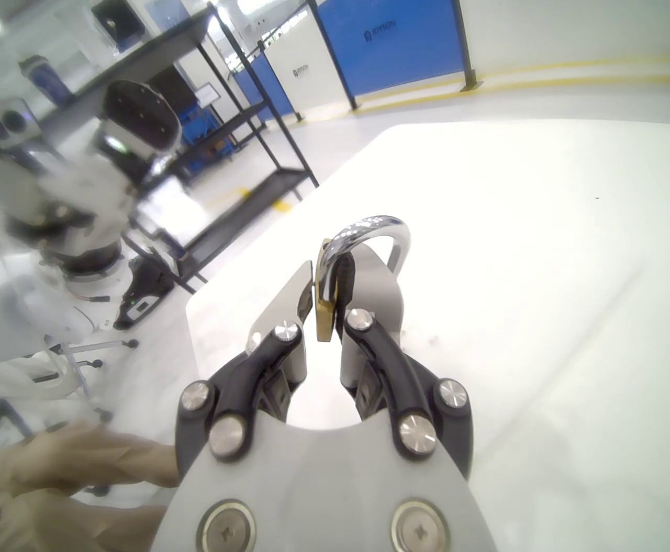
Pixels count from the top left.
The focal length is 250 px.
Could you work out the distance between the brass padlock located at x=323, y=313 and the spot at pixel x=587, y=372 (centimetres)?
18 cm.
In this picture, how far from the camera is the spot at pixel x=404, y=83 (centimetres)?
233 cm.
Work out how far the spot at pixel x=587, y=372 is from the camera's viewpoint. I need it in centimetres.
15 cm.
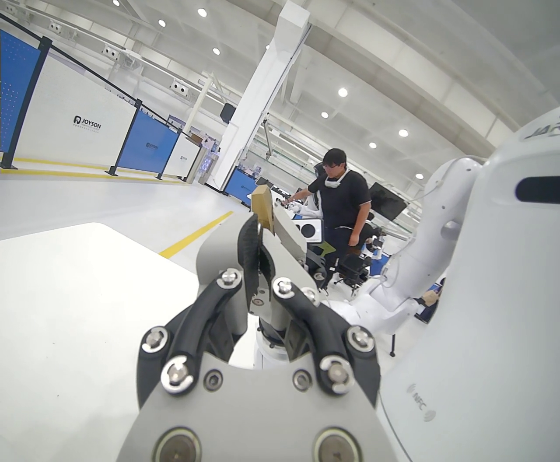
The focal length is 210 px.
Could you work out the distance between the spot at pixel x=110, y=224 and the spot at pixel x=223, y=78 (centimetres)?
567 cm.
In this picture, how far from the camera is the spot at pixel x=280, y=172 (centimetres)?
672 cm.
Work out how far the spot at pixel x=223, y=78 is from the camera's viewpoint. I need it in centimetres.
562 cm.
